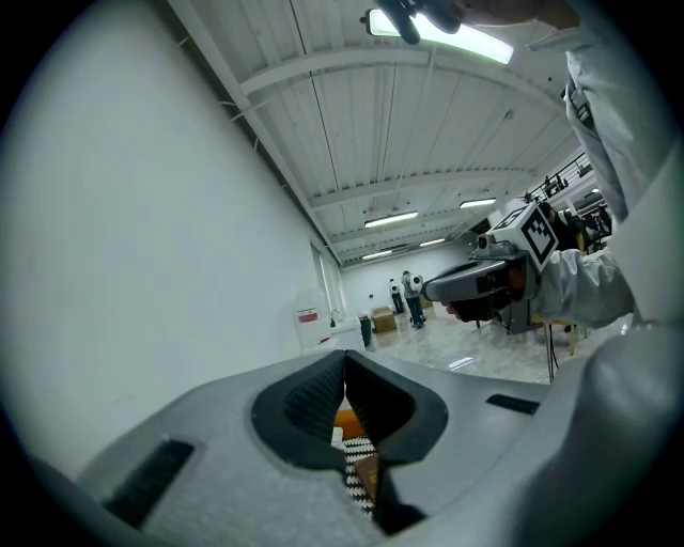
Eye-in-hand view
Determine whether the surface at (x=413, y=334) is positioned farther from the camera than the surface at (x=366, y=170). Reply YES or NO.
YES
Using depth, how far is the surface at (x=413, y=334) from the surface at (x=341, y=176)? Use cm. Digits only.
344
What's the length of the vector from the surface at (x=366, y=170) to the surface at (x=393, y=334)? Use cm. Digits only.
358
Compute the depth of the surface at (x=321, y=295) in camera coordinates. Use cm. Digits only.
136
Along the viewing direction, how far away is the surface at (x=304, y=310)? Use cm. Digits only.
128
